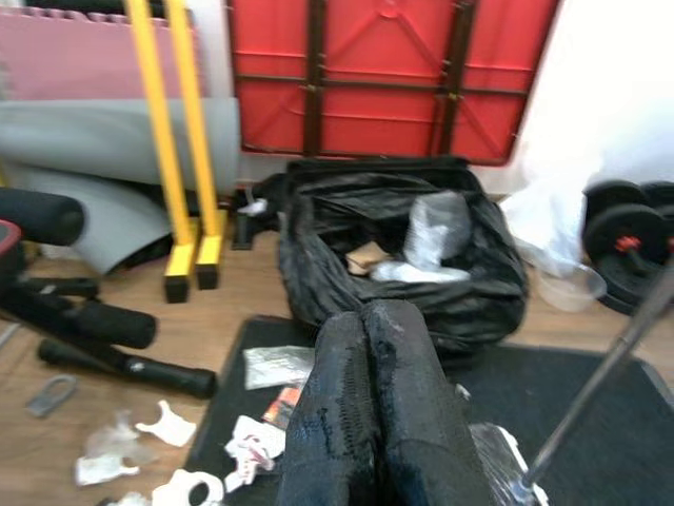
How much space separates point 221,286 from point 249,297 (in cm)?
8.7

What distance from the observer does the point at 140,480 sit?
0.68 m

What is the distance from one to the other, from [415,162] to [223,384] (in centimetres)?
64.7

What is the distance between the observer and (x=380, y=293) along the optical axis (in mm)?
785

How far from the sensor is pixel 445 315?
80.8cm

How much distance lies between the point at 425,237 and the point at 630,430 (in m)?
0.53

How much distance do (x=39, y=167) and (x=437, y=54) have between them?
101.0 cm

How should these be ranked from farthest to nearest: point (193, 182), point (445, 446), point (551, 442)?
point (193, 182)
point (551, 442)
point (445, 446)

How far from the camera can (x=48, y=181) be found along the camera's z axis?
3.227 ft

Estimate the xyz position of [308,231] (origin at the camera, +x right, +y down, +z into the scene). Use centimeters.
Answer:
(-6.7, -4.0, 82.6)

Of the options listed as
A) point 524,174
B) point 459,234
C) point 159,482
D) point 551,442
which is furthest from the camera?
point 524,174

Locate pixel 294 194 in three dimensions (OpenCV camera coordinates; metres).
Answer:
(-0.104, -0.123, 0.920)

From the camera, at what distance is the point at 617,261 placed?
3.738ft

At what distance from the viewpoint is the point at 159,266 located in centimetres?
114.7

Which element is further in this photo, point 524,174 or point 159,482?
point 524,174

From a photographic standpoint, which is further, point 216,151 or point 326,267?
point 216,151

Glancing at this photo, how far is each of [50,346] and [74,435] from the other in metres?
0.20

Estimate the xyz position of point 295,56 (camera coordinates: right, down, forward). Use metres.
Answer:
(-0.127, -0.520, 1.134)

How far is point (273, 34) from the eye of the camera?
1107 mm

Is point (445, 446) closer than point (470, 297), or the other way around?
point (445, 446)

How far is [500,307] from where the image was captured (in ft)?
2.69

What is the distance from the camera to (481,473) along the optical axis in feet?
0.20

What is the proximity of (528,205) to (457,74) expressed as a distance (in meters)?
0.41
